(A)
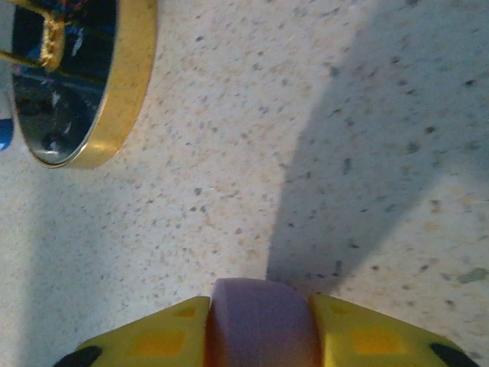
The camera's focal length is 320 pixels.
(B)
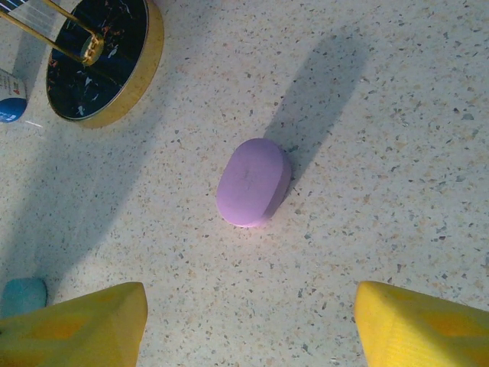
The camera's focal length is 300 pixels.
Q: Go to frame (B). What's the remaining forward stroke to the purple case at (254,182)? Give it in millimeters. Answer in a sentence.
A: Depth-wise, along the approach, the purple case at (254,182) lies in front of the fingers by 102 mm.
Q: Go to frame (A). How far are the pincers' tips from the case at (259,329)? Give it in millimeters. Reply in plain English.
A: Straight-line range from the fingertips to the case at (259,329): 16 mm.
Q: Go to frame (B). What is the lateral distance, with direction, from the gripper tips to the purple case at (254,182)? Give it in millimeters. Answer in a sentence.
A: Laterally, the purple case at (254,182) lies away from the gripper tips by 3 mm to the right.
